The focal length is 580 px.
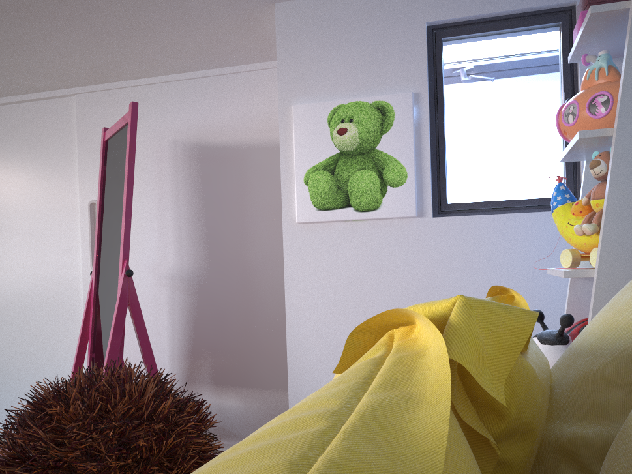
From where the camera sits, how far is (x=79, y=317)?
2900mm

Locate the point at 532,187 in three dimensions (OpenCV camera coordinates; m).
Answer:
(0.76, -0.17, 2.02)

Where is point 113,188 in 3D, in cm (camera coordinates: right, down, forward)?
(-83, -20, 239)

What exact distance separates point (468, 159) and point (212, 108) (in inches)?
48.8

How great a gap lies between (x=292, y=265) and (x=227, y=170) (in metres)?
0.71

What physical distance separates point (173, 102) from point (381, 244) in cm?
131

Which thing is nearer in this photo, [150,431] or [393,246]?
[150,431]

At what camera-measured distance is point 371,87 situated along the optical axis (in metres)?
2.13

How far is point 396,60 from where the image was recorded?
211 centimetres

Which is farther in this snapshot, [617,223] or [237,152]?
[237,152]

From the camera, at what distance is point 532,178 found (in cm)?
202

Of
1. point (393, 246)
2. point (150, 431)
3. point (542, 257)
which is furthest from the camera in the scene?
point (393, 246)

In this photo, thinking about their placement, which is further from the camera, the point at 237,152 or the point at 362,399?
the point at 237,152

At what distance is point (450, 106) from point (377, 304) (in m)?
0.76

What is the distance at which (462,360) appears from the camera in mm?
383

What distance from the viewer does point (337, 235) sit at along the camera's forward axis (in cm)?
214

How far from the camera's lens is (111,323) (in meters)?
2.26

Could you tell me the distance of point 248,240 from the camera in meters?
2.64

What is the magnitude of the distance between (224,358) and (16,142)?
1587mm

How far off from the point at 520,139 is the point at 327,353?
3.39 feet

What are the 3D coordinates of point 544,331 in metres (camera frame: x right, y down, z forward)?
(0.56, 0.23, 1.39)

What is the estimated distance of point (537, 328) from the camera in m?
1.94

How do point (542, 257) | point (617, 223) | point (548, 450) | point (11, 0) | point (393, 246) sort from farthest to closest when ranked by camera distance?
point (11, 0) > point (393, 246) > point (542, 257) > point (617, 223) > point (548, 450)
